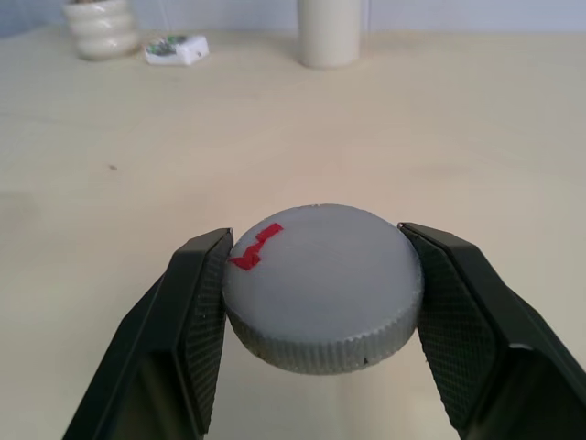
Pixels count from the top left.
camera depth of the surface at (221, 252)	0.087 metres
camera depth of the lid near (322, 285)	0.078 metres
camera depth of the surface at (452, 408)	0.069 metres
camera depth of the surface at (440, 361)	0.075 metres
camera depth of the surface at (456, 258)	0.072 metres
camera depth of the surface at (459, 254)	0.073 metres
